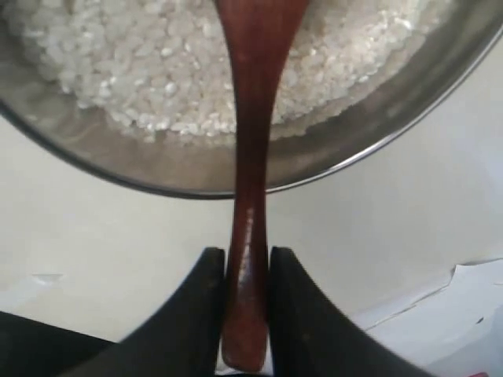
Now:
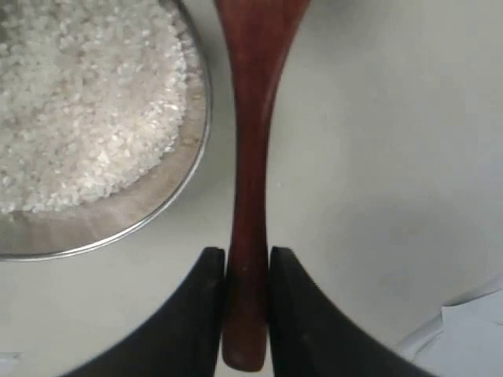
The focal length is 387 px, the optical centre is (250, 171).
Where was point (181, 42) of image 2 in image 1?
out of view
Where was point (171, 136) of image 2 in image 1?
[377, 62]
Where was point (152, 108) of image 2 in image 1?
[379, 20]
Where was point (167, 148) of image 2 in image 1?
[363, 78]
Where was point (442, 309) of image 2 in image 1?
[456, 266]
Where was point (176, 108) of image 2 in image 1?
[407, 26]
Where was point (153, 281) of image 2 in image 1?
[223, 218]
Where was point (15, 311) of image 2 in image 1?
[65, 235]
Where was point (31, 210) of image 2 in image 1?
[180, 131]
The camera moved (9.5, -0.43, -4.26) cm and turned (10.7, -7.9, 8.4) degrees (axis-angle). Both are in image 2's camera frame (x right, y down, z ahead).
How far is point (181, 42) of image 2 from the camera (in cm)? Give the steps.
In image 1: out of view, so can't triangulate
Depth ≈ 15.1 cm
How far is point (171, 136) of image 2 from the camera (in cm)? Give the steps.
In image 1: (377, 62)
Lens distortion: small
Corrected for the turn = (377, 62) rotated by (-10.7, 7.9, -8.4) degrees = (420, 112)
Parallax in x = 420 − 171 = 249 px
Pixels from centre = 420 − 250 = 170 px
Depth = (focal length × move right − pixels from centre × move ahead) ÷ parallax = (387 × 9.5 − 170 × (-4.26)) ÷ 249 = (3676.5 − (-724.2)) ÷ 249 = 4400.7 ÷ 249 = 17.7 cm
